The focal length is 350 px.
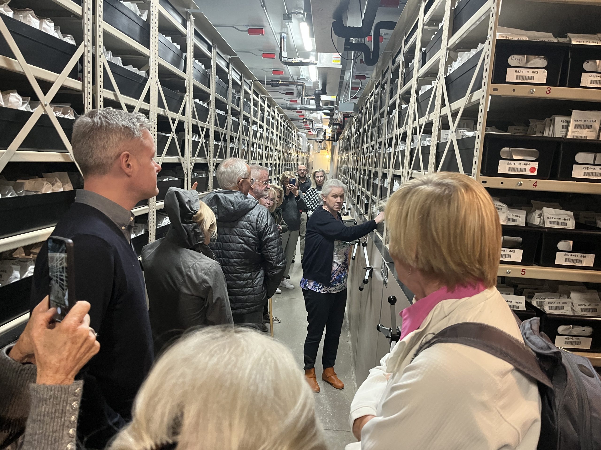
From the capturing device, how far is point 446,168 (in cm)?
187

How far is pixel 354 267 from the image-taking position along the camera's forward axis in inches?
184

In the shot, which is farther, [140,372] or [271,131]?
[271,131]

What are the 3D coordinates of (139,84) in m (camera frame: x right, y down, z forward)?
(-1.18, -1.03, 2.58)

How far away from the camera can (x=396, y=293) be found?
2.21 meters

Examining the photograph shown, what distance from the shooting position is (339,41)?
4.88m

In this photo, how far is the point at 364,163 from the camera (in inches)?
227

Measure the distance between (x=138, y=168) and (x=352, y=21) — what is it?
4578 millimetres

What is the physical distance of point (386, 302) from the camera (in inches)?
100

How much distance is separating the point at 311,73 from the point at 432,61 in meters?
6.52

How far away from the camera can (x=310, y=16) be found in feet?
17.0

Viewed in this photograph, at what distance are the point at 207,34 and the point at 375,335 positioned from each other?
12.0ft

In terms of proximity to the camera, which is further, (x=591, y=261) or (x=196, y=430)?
(x=591, y=261)

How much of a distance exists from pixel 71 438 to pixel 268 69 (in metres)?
8.96

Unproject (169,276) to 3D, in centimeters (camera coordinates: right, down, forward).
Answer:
(-71, 28, 192)

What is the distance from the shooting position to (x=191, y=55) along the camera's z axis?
3.46 m

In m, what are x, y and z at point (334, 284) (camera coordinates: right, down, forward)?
(0.31, 0.56, 3.30)

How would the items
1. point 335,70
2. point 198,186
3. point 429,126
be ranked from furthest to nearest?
point 335,70
point 198,186
point 429,126

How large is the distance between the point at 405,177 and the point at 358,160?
168 inches

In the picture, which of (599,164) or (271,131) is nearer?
(599,164)

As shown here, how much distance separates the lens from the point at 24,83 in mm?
1942

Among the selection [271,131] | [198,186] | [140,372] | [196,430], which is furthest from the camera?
[271,131]

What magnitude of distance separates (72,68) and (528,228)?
2347 millimetres
